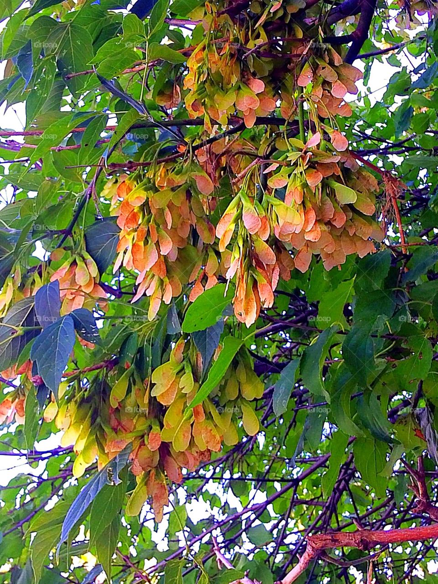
If you measured the green leaf at column 93, row 492 with a tape, what would you get along its longest side, in cm?
8.4
What's the z-distance of the dark green leaf at column 54, row 351 from the camera, in cm?
50.9
So how far away from us is the green leaf at column 93, row 492 in this picture, in cm?
53.4
